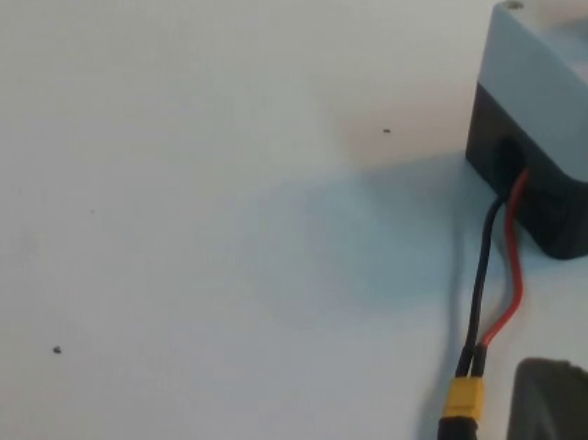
The true width of the yellow connector is 1.0cm.
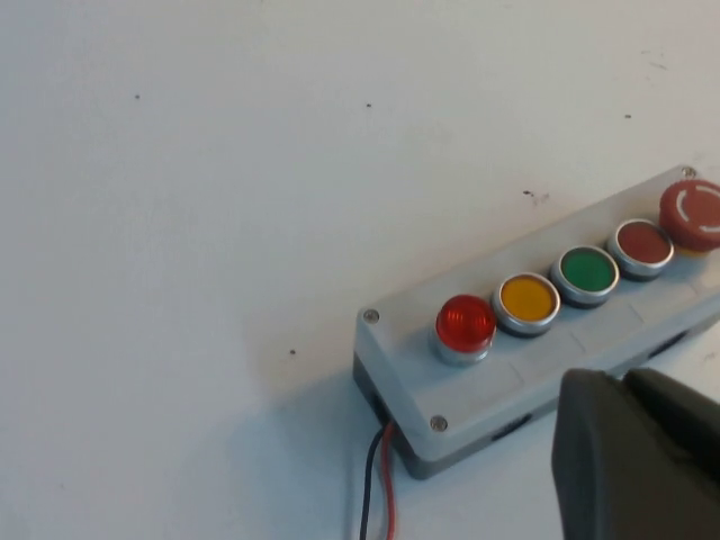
The true width of the button @ column 525, row 300 is 2.8cm.
